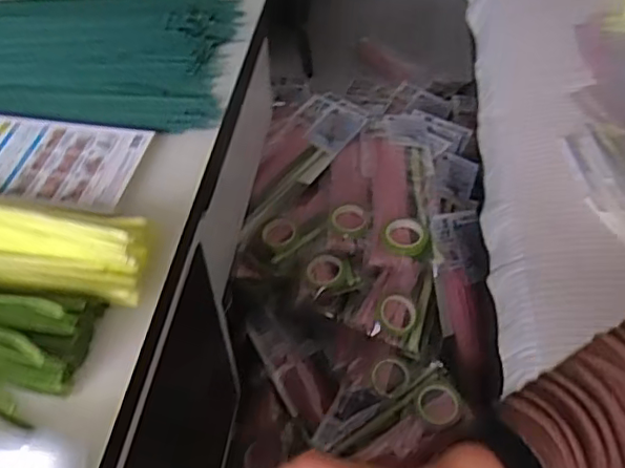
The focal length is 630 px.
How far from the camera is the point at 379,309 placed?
86.7 centimetres

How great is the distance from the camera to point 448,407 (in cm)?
81.4

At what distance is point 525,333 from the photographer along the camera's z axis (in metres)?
0.715

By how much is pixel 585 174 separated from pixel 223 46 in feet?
1.560

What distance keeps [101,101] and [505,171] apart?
54.1cm

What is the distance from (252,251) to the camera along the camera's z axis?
926 mm

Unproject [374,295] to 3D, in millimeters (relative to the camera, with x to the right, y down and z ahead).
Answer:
(86, 85, 879)

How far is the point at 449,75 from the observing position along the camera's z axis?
1.668 m

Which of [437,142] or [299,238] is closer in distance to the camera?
[299,238]

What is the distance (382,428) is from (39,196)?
0.510 meters

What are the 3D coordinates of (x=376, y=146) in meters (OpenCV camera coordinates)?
(0.104, -0.143, 1.014)

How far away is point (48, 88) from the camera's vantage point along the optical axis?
2.221ft

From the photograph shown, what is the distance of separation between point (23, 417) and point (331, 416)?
0.551 meters

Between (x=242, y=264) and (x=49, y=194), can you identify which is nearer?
(x=49, y=194)

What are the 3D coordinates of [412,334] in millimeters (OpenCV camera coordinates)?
(134, 134, 854)

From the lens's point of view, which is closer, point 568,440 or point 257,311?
point 568,440

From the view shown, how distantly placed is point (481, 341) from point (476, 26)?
2.068 feet

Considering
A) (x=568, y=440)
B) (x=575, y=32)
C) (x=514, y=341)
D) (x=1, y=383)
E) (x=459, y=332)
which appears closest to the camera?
(x=568, y=440)

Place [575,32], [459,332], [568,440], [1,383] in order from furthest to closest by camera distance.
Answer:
1. [575,32]
2. [459,332]
3. [1,383]
4. [568,440]

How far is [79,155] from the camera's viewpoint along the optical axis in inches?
23.64

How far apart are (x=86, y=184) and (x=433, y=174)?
579 mm

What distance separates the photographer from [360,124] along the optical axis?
1045mm

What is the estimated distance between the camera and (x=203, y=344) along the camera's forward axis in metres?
1.023
